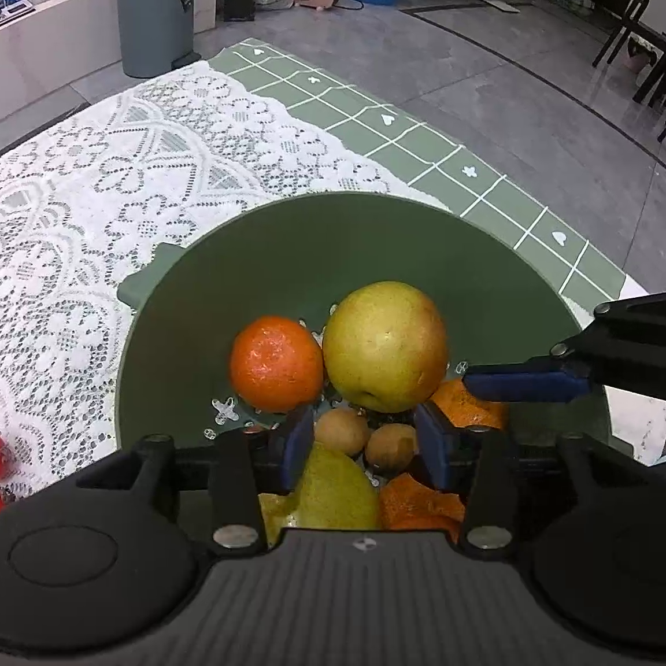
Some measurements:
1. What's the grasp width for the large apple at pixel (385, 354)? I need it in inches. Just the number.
2
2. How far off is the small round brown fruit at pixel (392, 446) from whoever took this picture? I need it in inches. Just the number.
8
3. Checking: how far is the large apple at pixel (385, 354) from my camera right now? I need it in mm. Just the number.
191
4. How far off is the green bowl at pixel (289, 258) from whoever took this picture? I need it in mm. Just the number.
209
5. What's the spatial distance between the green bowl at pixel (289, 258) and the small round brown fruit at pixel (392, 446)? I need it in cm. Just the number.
10
